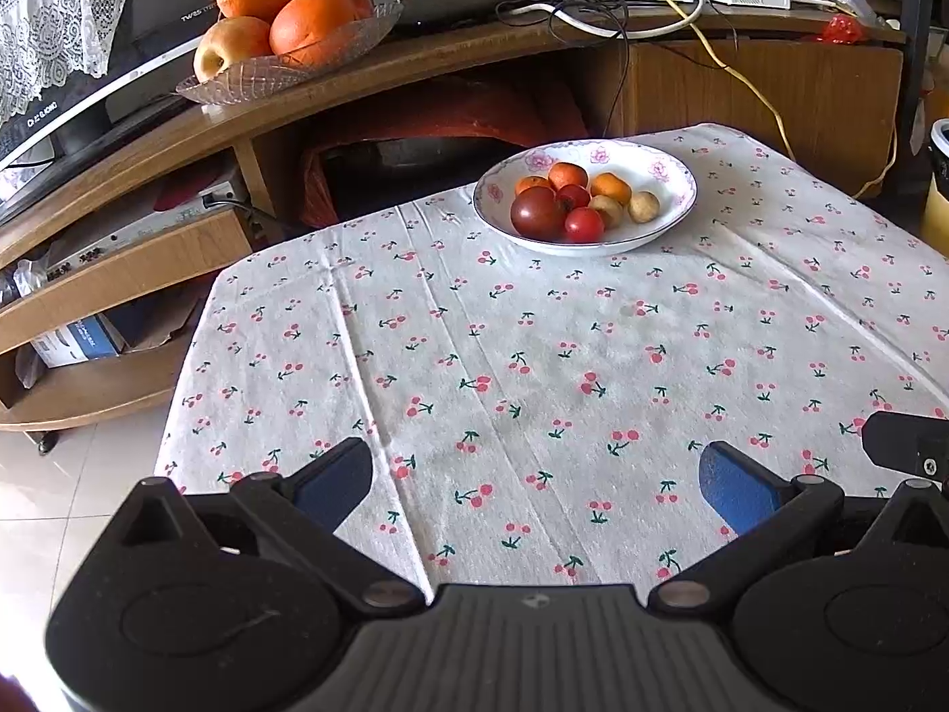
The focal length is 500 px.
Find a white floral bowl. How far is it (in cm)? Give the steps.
Location: (646, 168)
Edge pixels: (473, 198), (695, 198)
Span in pixels = 695 - 473 = 222 px
Actual span ≈ 17.8 cm
Depth = focal length × actual span / span in pixels = 500 × 17.8 / 222 = 40.1 cm
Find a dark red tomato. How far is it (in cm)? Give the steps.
Location: (537, 213)
Edge pixels: (511, 208), (565, 217)
Span in pixels = √((565 - 511)² + (217 - 208)²) = 55 px
Actual span ≈ 4.0 cm
Depth = focal length × actual span / span in pixels = 500 × 4.0 / 55 = 36.4 cm
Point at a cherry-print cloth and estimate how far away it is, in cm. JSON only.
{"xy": [537, 408], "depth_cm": 27.2}
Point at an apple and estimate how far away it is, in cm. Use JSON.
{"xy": [233, 40], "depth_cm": 33.6}
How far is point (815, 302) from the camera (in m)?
0.309
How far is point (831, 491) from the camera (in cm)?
8.3
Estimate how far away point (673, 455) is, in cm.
24.1
